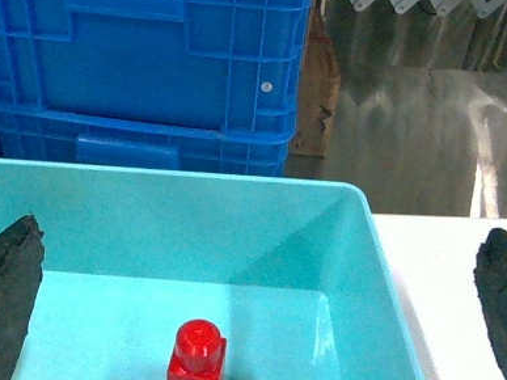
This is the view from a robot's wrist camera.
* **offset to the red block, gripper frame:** Left: 0.018 metres; down: 0.199 metres; forward: 0.110 metres.
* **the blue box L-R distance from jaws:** Left: 0.082 metres.
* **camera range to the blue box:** 0.378 metres.
